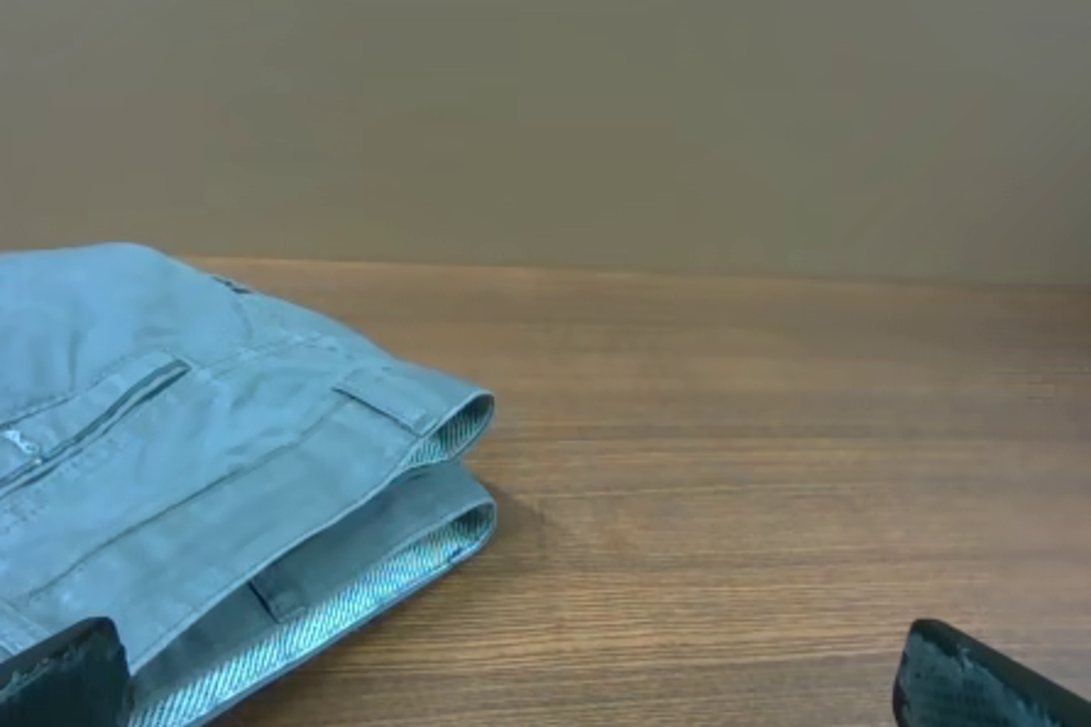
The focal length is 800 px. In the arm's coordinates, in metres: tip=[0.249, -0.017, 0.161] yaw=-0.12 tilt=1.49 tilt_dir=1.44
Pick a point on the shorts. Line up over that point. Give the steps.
Shorts: at (57, 476)
Going straight down, the gripper lands: below the image
Error right in the image ≈ -0.153 m
Error up in the image ≈ 0.158 m
Image right, in the arm's axes = (cos(yaw), sin(yaw)) = (cos(-0.12), sin(-0.12)) = (0.993, -0.120)
Image up, in the arm's axes = (-sin(yaw), cos(yaw)) = (0.120, 0.993)
Move = error right × image right + error up × image up = -0.153 × (0.993, -0.120) + 0.158 × (0.120, 0.993) = (-0.133, 0.175) m
Target = tip + move = (0.249, -0.017) + (-0.133, 0.175) = (0.116, 0.158) m
Length of the move = √((-0.133)² + 0.175²) = 0.220 m
Already lined up (within 0.02 m)? 0.220 ≥ 0.02, so no
